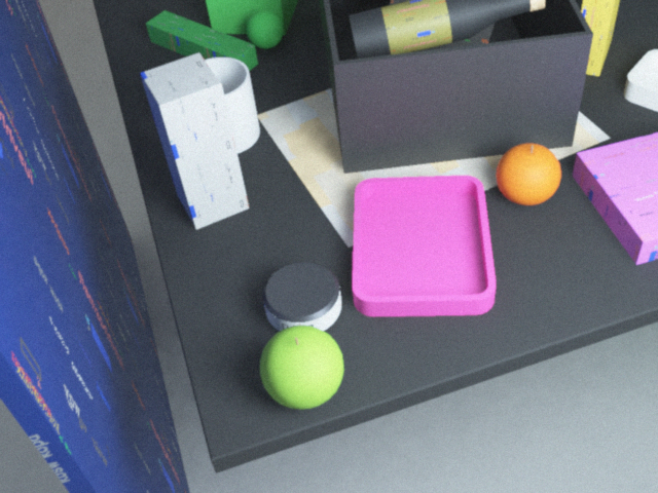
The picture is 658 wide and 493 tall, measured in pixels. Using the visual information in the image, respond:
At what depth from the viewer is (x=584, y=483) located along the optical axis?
1535 millimetres

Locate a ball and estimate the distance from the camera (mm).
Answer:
(264,29), 1209 mm

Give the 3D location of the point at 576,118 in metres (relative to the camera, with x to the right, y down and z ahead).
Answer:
(0.312, -0.161, 1.011)

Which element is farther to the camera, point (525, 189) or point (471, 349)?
point (525, 189)

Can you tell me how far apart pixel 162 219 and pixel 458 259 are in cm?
37.4

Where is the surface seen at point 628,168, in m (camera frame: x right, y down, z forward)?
(0.356, -0.092, 0.953)

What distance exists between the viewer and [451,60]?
3.047 feet

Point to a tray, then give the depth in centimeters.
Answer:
(422, 247), 94.6 centimeters

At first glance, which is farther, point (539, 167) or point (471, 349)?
point (539, 167)

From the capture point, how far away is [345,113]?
97.3 cm

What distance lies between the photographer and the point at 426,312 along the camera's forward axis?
878 millimetres

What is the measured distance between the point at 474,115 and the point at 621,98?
0.824ft

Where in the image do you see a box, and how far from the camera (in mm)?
(198, 39), 1221 mm

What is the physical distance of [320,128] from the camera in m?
1.11

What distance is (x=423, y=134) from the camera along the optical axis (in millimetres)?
1007

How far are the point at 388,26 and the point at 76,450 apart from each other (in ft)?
1.92

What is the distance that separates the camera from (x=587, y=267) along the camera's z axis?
90.9cm

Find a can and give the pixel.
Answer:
(302, 296)

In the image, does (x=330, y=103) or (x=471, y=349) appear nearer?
(x=471, y=349)

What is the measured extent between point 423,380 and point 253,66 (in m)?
0.61

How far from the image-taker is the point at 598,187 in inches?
37.26
